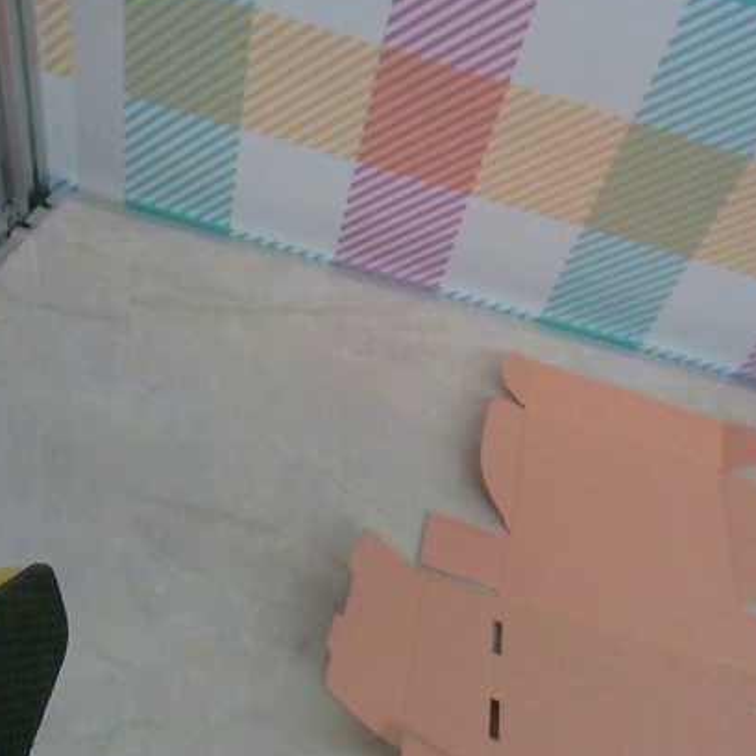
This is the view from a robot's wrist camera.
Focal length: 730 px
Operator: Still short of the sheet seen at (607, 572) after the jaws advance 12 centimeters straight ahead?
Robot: yep
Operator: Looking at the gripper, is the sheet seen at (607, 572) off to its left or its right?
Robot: right
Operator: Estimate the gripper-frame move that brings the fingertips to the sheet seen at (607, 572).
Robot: right 11.3 centimeters / down 23.3 centimeters / forward 24.5 centimeters
